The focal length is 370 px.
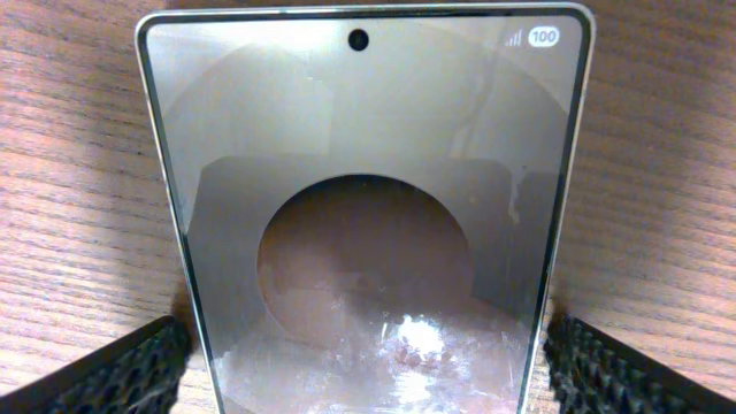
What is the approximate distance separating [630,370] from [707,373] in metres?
0.055

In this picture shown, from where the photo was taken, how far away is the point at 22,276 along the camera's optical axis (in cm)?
9.1

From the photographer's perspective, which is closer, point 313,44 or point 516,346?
point 313,44

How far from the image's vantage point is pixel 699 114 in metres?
0.076

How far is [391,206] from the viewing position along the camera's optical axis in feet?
0.252

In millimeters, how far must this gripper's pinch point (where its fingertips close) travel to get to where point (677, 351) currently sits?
82

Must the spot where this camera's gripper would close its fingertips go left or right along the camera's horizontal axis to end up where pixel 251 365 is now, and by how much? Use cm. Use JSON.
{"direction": "left", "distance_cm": 2.9}

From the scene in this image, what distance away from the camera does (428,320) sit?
8.7cm

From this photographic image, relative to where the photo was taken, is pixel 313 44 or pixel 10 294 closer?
pixel 313 44

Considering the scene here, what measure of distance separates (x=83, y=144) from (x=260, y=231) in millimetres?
42

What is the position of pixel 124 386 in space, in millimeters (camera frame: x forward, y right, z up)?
(64, -43, -31)

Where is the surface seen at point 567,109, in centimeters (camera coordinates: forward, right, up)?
(7.0, 3.7, 1.9)

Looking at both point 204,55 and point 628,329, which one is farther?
point 628,329

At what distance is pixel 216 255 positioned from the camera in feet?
0.268

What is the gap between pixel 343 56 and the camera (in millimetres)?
66

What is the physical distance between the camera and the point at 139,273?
3.54 inches

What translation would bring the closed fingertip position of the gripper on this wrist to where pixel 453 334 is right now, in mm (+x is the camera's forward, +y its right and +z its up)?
(-7, 21, 4)

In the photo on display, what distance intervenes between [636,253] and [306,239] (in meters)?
0.077

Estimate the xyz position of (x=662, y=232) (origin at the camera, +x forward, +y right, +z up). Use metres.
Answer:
(0.085, 0.067, -0.006)

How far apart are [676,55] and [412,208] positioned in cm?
5.9

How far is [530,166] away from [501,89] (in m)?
0.017

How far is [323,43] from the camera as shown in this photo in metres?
0.065

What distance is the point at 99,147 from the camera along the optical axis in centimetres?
7.9

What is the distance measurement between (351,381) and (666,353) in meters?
0.083
